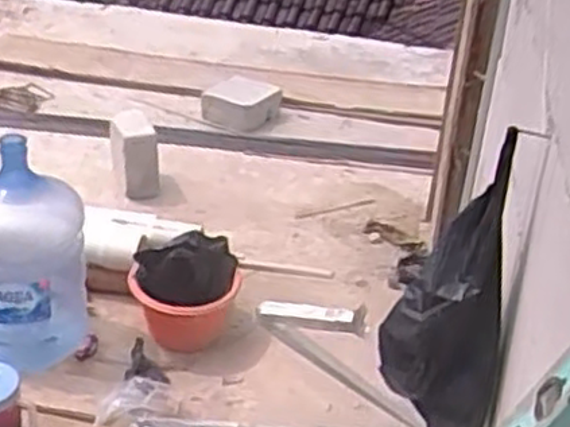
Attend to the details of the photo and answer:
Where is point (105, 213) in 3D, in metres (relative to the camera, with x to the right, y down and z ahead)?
(-0.524, 0.000, 2.646)

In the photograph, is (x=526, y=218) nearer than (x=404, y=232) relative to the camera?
Yes

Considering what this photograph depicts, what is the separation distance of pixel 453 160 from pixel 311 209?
0.623 m

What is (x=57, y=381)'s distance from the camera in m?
2.075

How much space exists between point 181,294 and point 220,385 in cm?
22.9

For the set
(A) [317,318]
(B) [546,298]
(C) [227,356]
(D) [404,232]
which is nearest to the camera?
(B) [546,298]

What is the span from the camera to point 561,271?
4.155ft

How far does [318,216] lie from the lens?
2873 mm

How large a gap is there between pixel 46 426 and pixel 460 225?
1.109m

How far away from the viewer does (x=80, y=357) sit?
2.226 metres

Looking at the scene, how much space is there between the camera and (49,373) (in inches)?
83.52

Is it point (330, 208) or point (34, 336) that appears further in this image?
point (330, 208)

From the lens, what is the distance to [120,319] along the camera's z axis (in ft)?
7.854

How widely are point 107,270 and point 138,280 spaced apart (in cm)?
17.9

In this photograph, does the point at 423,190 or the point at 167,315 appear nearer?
the point at 167,315

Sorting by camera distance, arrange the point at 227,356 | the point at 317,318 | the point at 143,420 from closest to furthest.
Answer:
1. the point at 317,318
2. the point at 143,420
3. the point at 227,356

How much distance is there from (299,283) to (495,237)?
1.366m

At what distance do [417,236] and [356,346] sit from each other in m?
0.924

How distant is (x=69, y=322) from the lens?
2.191 m

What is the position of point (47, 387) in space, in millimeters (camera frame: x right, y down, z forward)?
(-536, 393, 2050)

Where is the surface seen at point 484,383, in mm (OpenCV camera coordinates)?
(287, 244, 1320)

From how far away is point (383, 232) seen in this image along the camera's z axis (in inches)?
107.00

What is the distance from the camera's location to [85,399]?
2009mm
